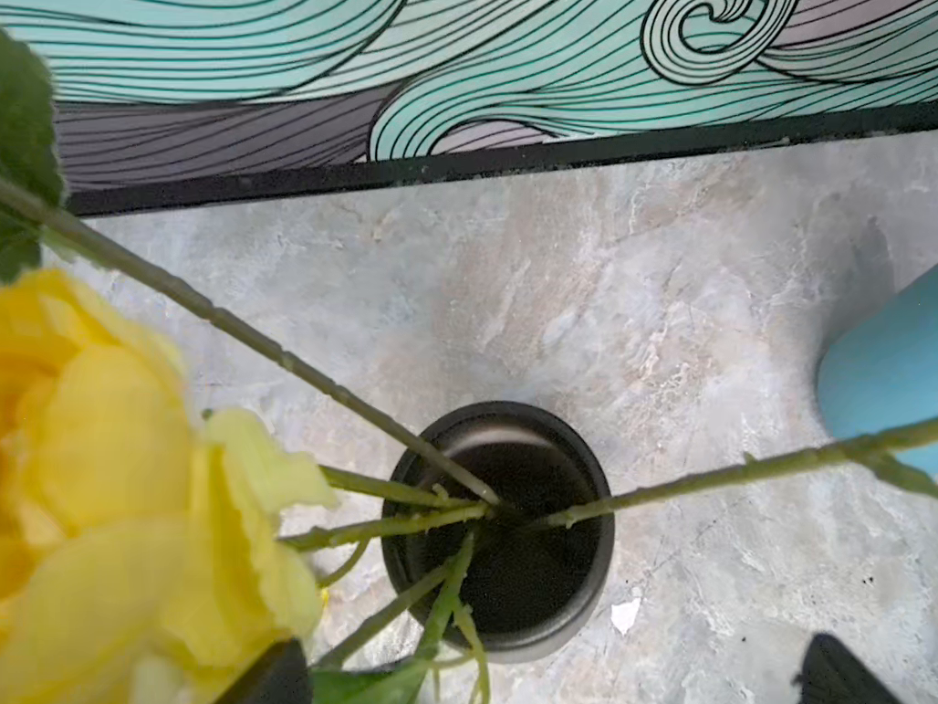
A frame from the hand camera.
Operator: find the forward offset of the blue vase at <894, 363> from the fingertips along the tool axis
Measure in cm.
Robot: about 23 cm
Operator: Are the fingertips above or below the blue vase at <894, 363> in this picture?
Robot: below
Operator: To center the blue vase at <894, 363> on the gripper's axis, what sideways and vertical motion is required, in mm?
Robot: right: 191 mm and down: 92 mm
